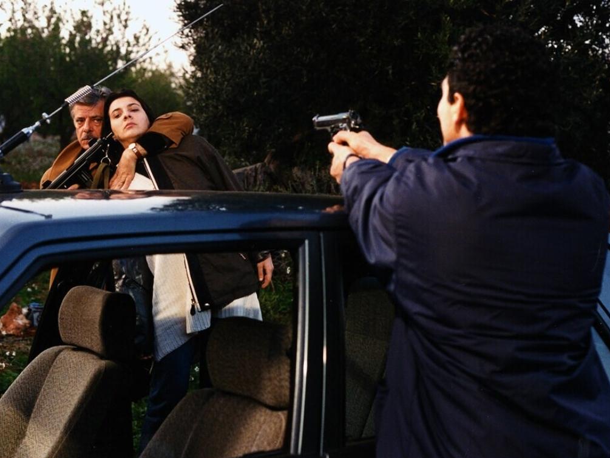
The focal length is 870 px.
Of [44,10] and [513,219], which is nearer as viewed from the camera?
[513,219]

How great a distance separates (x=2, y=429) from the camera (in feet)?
9.36

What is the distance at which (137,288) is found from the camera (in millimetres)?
3776

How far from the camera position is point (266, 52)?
344 inches

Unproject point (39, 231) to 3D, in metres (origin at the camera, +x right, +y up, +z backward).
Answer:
(-0.55, -0.01, -1.82)

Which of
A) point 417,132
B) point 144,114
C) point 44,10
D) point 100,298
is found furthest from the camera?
point 44,10

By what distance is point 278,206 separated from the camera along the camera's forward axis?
212 cm

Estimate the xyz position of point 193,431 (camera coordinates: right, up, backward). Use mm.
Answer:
(-292, -529, -2271)

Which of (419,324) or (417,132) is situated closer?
(419,324)

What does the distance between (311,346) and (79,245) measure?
568 millimetres

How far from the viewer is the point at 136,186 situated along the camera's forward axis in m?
3.78

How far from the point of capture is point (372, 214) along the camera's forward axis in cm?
195

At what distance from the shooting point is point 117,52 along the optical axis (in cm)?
1928

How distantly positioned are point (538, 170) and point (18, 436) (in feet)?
6.12

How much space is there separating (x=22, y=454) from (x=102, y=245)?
1.19 meters

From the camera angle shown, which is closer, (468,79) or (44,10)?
(468,79)

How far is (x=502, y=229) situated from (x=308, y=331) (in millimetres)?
501

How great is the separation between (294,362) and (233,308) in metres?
1.76

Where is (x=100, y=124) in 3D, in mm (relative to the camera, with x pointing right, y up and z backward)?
(-1058, 539, -4500)

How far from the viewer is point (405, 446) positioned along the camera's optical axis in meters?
1.94

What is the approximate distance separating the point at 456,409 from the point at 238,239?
2.01 ft

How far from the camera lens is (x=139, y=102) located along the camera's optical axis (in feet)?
13.3

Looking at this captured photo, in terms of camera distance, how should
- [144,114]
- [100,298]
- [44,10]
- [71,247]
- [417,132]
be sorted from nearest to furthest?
[71,247], [100,298], [144,114], [417,132], [44,10]
